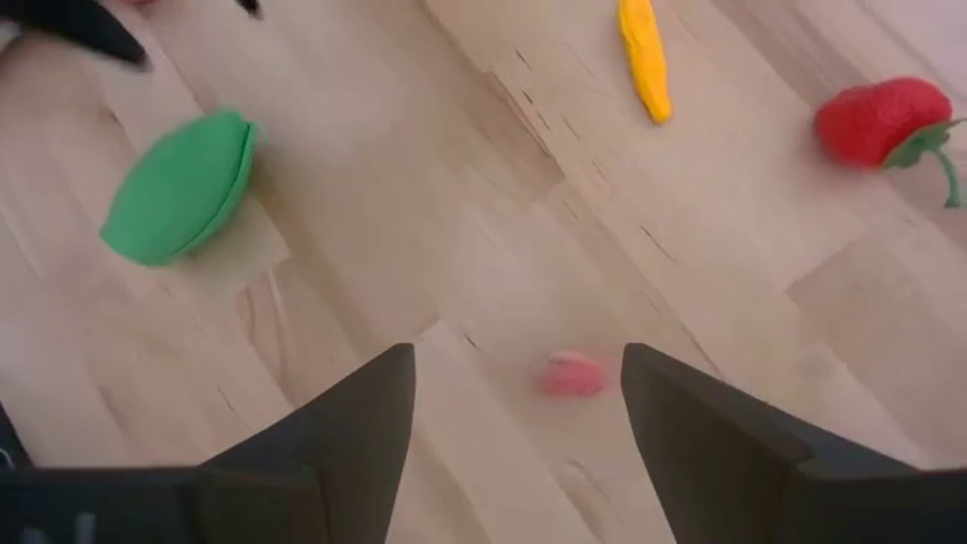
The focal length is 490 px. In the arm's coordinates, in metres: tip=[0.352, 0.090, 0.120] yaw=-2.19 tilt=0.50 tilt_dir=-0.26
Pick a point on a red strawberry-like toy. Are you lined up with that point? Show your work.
Red strawberry-like toy: pixel (884, 123)
Where the gripper would land: (552, 342)
Gap right in the picture ≈ 0.137 m
Gap up in the picture ≈ 0.090 m
Picture right, in the arm's axes = (cos(yaw), sin(yaw)) = (cos(-2.19), sin(-2.19)) = (-0.580, -0.814)
Picture up, in the arm's axes = (-sin(yaw), cos(yaw)) = (0.814, -0.580)
Move = gap right × picture right + gap up × picture up = 0.137 × (-0.580, -0.814) + 0.090 × (0.814, -0.580) = (-0.006, -0.164) m
Target = tip + move = (0.352, 0.090) + (-0.006, -0.164) = (0.346, -0.074) m
Distance to move = √((-0.006)² + (-0.164)²) = 0.164 m
Lined up (within 0.02 m)? 0.164 ≥ 0.02, so no
